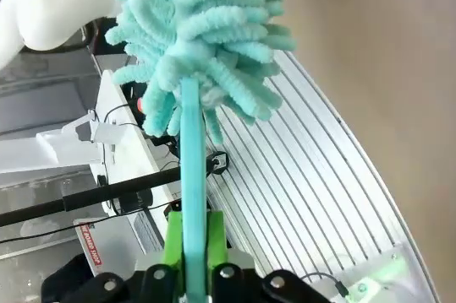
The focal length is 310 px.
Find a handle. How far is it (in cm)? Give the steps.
Position in the image: (192, 186)
Endpoints: (182, 212), (206, 212)
Size in pixels = 206 - 182 = 24 px
Real size ≈ 1.0 cm
Depth = focal length * real size / size in pixels = 310 * 1.0 / 24 = 12.9 cm
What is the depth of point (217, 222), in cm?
13.7
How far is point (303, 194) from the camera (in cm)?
52.3
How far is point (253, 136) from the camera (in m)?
0.607
